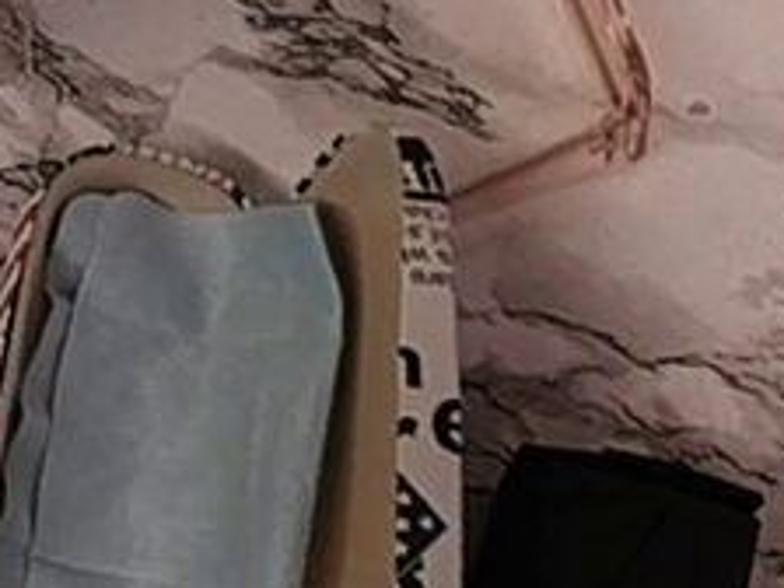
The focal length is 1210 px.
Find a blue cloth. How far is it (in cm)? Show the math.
Location: (176, 393)
Edge pixels: (5, 491), (307, 551)
Size in pixels = √((307 - 5)² + (551 - 491)²) = 308 px
True size ≈ 6.0 cm
Depth = focal length × true size / size in pixels = 1210 × 6.0 / 308 = 23.6 cm
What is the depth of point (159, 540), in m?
0.232
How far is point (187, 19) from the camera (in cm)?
31.0
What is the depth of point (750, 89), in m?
0.307
